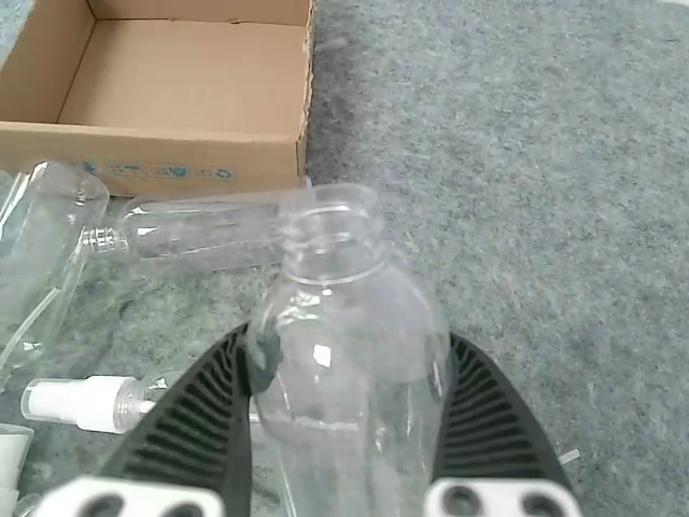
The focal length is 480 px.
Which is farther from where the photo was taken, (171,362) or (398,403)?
(171,362)

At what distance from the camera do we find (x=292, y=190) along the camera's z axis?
263 mm

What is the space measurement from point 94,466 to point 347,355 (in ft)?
0.55

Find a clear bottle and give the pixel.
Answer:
(335, 279)

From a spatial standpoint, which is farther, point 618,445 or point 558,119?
point 558,119

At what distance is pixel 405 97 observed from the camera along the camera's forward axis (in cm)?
31.8

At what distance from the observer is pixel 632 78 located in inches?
12.76

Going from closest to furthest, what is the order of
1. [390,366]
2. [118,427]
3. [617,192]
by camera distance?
[390,366]
[118,427]
[617,192]

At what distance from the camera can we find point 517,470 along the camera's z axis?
3.24 inches

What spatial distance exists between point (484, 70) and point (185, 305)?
0.24 m

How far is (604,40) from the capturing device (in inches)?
13.42

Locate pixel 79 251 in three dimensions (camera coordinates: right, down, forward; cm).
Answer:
(-14.5, -0.4, 25.6)

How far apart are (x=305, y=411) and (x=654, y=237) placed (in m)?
0.24

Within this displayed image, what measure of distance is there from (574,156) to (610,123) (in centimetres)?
3.8

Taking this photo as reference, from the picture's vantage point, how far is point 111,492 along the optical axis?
7.3 centimetres

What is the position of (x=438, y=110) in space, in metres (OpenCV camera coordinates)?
(0.054, -0.096, 0.313)

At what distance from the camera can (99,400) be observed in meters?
0.20

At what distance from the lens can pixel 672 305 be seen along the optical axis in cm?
25.1
